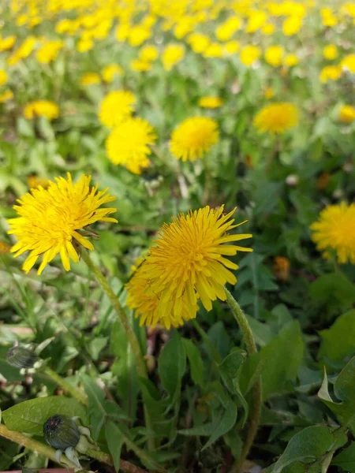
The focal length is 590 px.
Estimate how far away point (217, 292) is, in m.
0.194
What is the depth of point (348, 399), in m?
0.213
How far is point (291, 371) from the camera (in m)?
0.250
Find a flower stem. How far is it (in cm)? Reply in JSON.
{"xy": [127, 329], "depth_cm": 24.1}
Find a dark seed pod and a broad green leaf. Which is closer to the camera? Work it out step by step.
Dark seed pod: at (61, 432), depth ≈ 21.6 cm
Broad green leaf: at (282, 359), depth ≈ 24.7 cm
Depths: 21.6 < 24.7
Closer: dark seed pod
